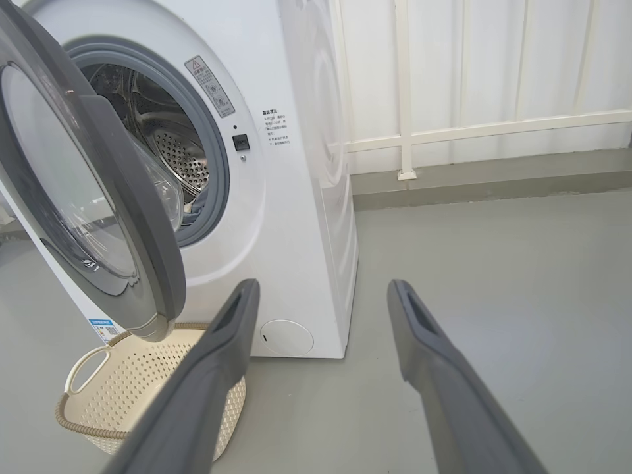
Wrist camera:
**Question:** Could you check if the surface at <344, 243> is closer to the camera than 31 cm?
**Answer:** No

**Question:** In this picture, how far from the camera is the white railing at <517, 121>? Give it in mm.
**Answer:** That's 1034 mm.

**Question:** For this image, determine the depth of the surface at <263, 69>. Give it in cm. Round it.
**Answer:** It's roughly 38 cm from the lens.

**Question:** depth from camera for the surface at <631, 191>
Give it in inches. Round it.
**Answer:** 39 in.

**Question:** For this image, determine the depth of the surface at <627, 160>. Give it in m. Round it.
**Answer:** The camera is 1.01 m from the surface at <627, 160>.

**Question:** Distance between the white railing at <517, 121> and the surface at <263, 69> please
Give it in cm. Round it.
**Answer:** The distance is about 99 cm.

